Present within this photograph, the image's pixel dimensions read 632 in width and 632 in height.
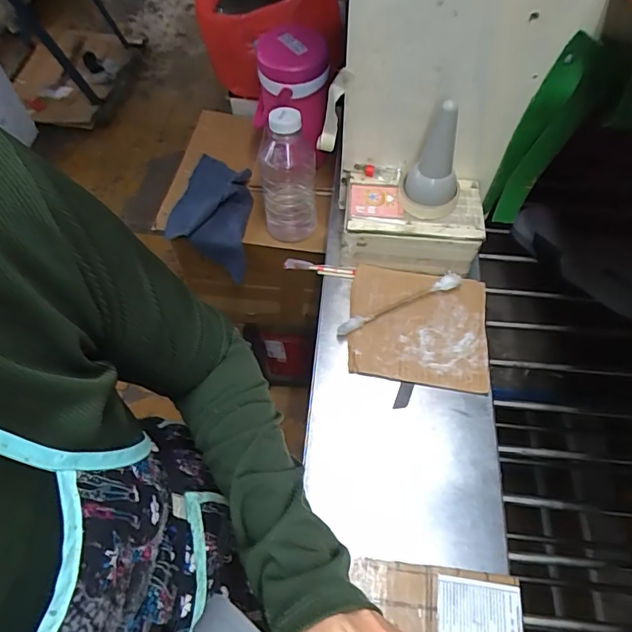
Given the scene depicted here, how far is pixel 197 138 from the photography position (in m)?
1.017

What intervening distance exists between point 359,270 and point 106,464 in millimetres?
536

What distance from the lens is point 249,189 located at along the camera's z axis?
952 mm

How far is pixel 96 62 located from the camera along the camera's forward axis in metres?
2.404

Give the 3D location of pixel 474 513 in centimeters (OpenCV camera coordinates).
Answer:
(18.5, 23.1, 55.3)

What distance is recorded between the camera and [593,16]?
0.525 metres

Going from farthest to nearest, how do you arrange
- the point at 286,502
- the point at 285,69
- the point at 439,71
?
1. the point at 285,69
2. the point at 439,71
3. the point at 286,502

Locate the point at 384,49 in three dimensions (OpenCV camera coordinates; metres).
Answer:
(0.081, -0.313, 0.557)

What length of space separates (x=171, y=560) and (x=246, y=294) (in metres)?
0.736

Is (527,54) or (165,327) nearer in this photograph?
(165,327)

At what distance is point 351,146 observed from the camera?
2.293 ft

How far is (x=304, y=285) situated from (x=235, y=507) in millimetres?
696

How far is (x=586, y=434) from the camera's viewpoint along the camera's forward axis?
860mm

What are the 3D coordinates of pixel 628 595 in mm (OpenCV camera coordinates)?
(517, 464, 784)

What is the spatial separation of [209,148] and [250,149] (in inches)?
3.55

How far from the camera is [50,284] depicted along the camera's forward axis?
0.207 m

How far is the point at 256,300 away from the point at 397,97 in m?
0.547

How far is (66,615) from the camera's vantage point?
189 millimetres

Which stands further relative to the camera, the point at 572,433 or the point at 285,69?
the point at 572,433

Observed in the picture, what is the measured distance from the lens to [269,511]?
29.5 centimetres

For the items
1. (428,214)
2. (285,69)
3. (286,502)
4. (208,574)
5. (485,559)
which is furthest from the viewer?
(285,69)

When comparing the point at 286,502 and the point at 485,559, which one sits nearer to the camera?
the point at 286,502

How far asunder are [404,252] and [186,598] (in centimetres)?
50.7
